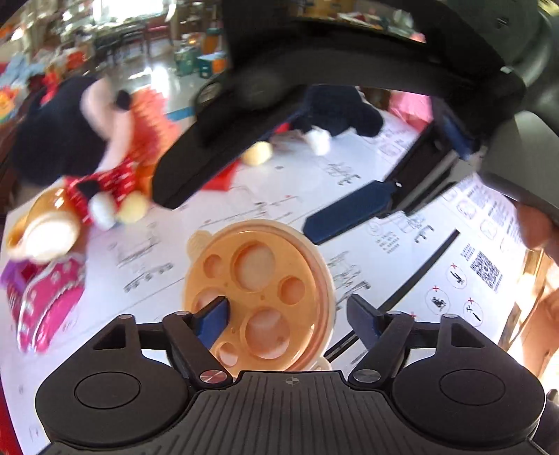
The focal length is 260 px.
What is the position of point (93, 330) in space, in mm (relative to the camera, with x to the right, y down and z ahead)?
(-170, 79, 167)

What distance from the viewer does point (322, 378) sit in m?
0.062

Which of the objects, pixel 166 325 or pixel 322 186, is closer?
pixel 166 325

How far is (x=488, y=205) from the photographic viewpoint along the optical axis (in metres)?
0.331

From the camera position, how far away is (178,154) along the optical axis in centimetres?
6.2

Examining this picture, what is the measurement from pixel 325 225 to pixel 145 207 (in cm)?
21.5

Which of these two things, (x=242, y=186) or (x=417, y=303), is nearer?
(x=417, y=303)

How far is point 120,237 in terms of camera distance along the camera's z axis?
0.231 m

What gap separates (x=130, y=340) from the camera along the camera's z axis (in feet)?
0.235

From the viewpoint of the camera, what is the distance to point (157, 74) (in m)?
2.275

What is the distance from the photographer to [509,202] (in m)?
0.347

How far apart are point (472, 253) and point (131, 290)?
0.366m

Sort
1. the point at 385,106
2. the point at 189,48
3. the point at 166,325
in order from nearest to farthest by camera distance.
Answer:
the point at 166,325 → the point at 385,106 → the point at 189,48

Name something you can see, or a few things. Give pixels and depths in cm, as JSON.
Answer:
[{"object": "printed sheet", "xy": [402, 266], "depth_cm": 23.9}, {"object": "orange perforated lid", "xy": [256, 298], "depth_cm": 12.8}]

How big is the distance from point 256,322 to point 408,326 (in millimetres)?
74

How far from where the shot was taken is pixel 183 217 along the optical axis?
25.5cm

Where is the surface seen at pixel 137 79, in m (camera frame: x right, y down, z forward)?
(-1.760, -1.803, 2.201)

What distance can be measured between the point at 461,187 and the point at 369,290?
0.896 ft
